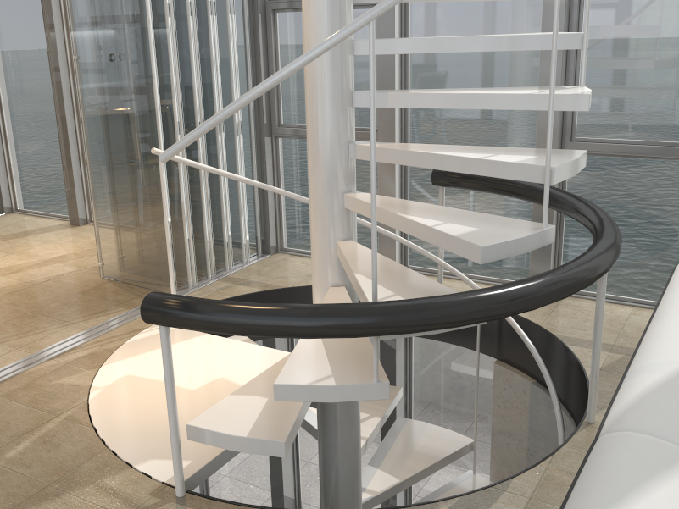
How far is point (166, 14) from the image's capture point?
392 cm

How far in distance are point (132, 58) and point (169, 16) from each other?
0.30 metres

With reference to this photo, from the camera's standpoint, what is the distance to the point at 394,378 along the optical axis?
4.75 metres

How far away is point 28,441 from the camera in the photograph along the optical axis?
2.79 m

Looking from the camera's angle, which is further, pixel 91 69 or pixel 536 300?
pixel 91 69

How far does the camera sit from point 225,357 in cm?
346

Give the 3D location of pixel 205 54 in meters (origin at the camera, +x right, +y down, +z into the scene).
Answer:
(-0.77, -1.15, 4.29)

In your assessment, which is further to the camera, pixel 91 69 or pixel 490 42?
pixel 91 69

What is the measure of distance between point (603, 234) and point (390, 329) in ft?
3.53

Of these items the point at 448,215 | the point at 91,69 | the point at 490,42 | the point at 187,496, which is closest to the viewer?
the point at 187,496

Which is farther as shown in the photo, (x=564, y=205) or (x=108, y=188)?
(x=108, y=188)

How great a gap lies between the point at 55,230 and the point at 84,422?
318 cm

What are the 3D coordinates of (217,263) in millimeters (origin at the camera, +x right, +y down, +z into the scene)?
(-763, 58, 4676)

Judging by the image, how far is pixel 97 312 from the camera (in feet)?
13.3

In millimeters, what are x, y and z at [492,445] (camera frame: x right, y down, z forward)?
(841, 1052, 4180)

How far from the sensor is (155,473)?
101 inches

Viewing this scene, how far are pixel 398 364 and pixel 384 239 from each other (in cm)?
83

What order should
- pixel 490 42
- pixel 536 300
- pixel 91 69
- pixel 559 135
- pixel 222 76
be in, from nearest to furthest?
1. pixel 536 300
2. pixel 490 42
3. pixel 559 135
4. pixel 91 69
5. pixel 222 76

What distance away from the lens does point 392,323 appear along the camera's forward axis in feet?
6.93

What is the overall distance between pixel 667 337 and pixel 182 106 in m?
2.99

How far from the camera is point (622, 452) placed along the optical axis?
136 cm

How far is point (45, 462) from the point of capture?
2652 mm

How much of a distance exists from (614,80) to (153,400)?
2.67 m
